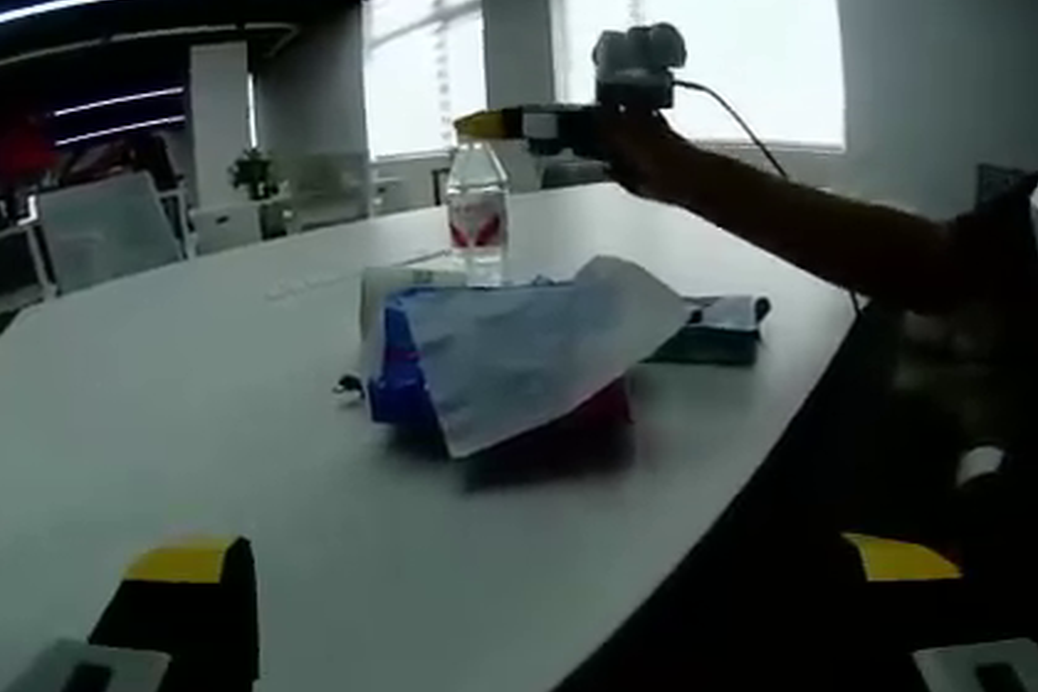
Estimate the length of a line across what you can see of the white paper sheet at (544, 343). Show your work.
Real size ~ 13.6 cm
Edges: (425, 380), (683, 302)
Size in pixels = sqrt((683 - 425)**2 + (380 - 302)**2) = 270 px
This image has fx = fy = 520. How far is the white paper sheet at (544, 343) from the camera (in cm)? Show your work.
Distance = focal length * real size / size in pixels = 520 * 13.6 / 270 = 26.2 cm
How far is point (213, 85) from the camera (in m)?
4.374
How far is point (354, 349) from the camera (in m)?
0.417
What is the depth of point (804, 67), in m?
2.152
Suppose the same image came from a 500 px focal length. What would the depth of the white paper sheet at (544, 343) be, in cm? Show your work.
Distance = focal length * real size / size in pixels = 500 * 13.6 / 270 = 25.2 cm
